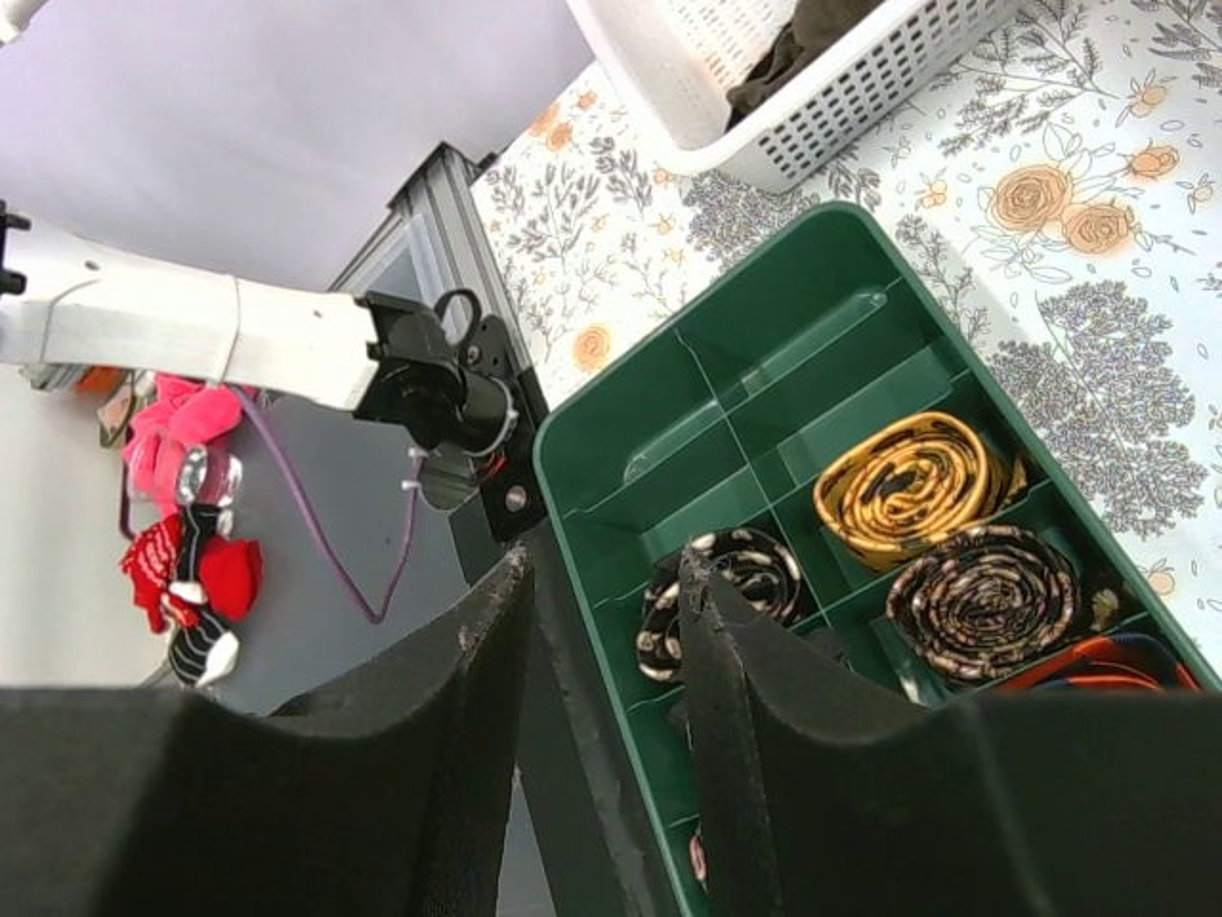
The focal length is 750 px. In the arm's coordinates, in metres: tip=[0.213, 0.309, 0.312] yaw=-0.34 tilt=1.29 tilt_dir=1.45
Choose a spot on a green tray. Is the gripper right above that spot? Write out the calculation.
Green tray: at (646, 425)
Where the gripper would land: (912, 653)
Error right in the image ≈ -0.166 m
Error up in the image ≈ 0.162 m
Image right, in the arm's axes = (cos(yaw), sin(yaw)) = (cos(-0.34), sin(-0.34)) = (0.943, -0.333)
Image up, in the arm's axes = (-sin(yaw), cos(yaw)) = (0.333, 0.943)
Move = error right × image right + error up × image up = -0.166 × (0.943, -0.333) + 0.162 × (0.333, 0.943) = (-0.103, 0.208) m
New position = tip + move = (0.213, 0.309) + (-0.103, 0.208) = (0.110, 0.517) m
Distance to move = √((-0.103)² + 0.208²) = 0.232 m
Lined up (within 0.02 m)? 0.232 ≥ 0.02, so no
